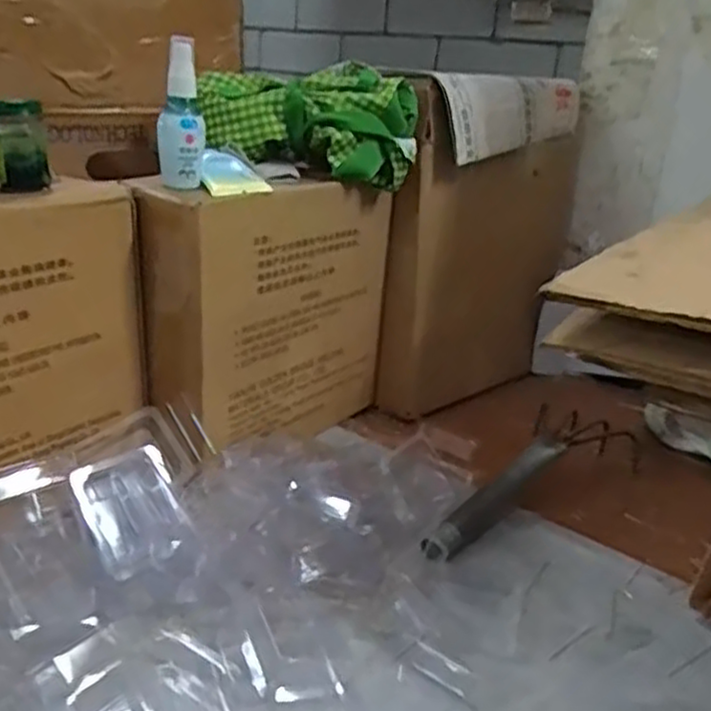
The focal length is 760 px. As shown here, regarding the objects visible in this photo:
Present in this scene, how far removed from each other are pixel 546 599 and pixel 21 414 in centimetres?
44.4

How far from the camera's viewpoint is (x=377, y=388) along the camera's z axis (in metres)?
0.902

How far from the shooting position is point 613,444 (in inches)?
33.13

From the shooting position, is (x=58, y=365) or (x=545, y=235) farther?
(x=545, y=235)

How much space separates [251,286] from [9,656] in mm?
348

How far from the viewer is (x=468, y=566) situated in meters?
0.635

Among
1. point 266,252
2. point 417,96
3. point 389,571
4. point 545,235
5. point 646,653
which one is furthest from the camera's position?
point 545,235

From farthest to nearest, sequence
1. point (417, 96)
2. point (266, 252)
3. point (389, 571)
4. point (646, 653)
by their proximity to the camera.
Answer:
point (417, 96) > point (266, 252) > point (389, 571) > point (646, 653)

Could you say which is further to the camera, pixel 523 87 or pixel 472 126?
pixel 523 87

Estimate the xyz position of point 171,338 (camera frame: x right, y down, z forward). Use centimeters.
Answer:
(-16.4, -1.5, 67.7)

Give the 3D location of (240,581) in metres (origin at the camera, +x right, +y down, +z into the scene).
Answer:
(-0.087, 0.171, 0.574)

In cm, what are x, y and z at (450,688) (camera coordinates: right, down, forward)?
(6.4, 22.3, 51.0)

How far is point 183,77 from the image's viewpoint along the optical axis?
624mm

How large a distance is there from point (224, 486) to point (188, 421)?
0.067 metres

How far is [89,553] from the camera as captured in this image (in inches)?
23.43

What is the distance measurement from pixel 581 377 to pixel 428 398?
261mm

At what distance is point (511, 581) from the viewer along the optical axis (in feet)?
2.042

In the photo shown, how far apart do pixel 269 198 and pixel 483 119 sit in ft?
0.902

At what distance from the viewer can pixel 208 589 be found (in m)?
0.565

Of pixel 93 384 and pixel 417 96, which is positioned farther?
pixel 417 96

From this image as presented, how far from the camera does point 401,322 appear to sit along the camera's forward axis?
86.3 cm

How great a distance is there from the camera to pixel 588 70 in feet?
3.366

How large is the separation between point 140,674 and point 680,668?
378mm
